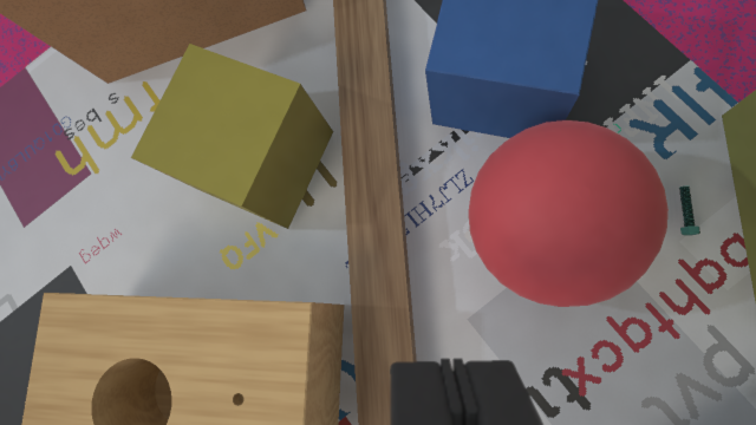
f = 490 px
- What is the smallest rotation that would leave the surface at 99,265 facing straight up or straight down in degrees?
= 0
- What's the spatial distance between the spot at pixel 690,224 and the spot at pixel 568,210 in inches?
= 3.4
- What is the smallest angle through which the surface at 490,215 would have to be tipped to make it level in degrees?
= 53
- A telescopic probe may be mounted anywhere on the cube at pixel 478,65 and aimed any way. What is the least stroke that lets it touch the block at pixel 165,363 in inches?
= 3.6
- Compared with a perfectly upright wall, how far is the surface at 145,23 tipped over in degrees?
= 0
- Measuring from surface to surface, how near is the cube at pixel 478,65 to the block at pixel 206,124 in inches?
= 1.9
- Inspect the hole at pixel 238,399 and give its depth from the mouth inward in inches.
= 0.2
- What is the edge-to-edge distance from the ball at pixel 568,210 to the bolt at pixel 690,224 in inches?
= 1.1
